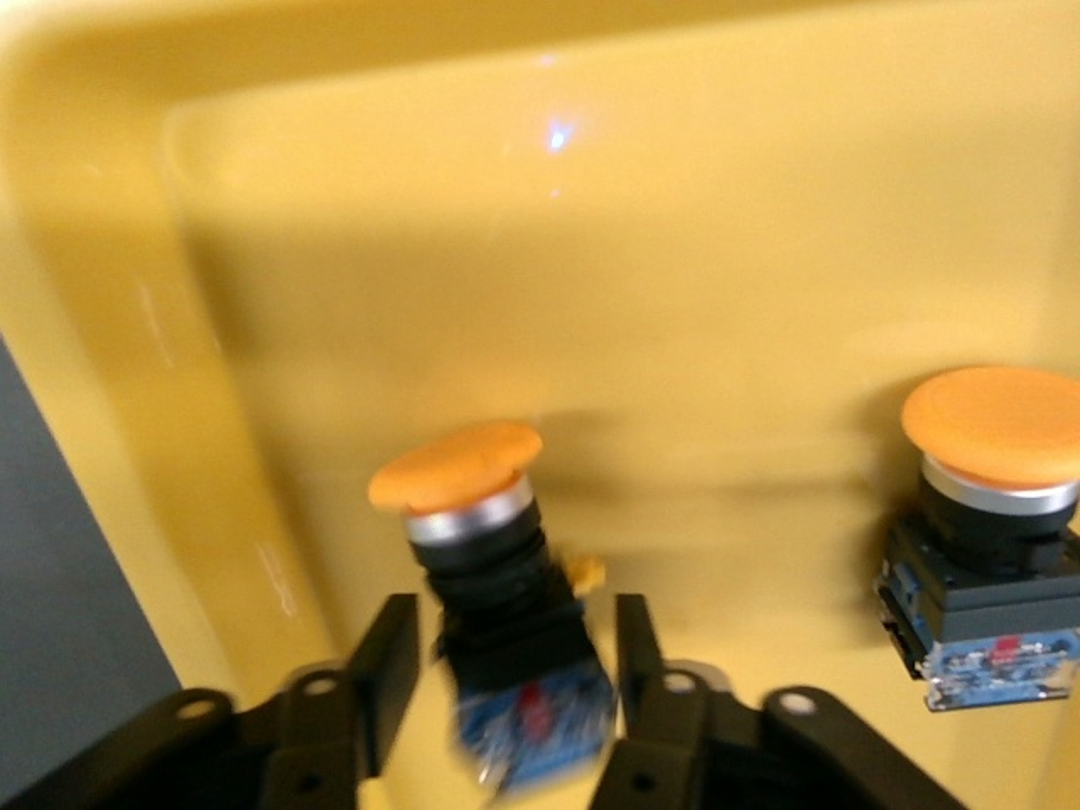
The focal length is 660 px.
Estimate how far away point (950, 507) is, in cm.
14.1
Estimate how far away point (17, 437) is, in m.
0.17
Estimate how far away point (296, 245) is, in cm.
14.2
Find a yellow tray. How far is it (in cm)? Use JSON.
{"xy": [313, 237], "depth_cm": 14.2}
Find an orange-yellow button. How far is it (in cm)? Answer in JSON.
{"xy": [469, 464], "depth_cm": 14.4}
